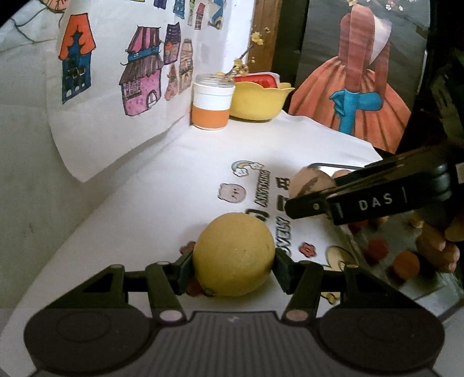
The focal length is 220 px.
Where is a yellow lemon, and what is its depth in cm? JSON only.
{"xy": [234, 253], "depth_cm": 11.9}
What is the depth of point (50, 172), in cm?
13.0
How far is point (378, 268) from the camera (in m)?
0.18
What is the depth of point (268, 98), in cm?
43.2
